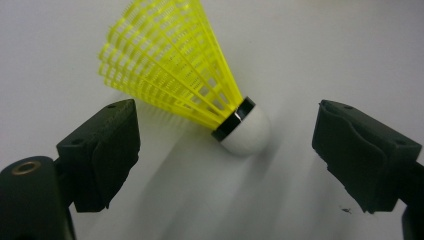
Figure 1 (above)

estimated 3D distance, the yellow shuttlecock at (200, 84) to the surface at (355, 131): 6.6 centimeters
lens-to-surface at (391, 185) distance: 6.6 centimeters
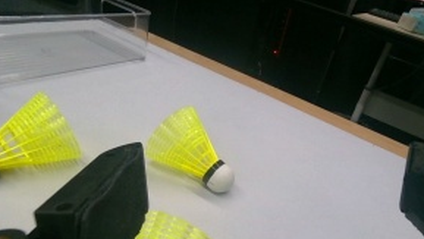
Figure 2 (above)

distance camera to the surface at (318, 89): 190.7 centimeters
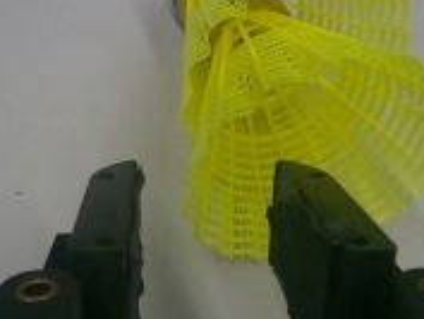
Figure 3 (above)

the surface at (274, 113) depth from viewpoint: 15.7 centimeters
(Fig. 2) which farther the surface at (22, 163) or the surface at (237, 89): the surface at (237, 89)
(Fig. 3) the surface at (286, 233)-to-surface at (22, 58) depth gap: 7.5 centimeters
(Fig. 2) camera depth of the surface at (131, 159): 8.5 centimeters
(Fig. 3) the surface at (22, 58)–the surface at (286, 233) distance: 11.6 centimeters
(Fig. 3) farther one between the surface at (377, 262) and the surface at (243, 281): the surface at (243, 281)
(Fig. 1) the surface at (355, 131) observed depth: 7.5 centimeters
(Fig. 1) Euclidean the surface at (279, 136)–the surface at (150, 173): 7.3 centimeters
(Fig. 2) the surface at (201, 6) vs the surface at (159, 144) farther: the surface at (201, 6)
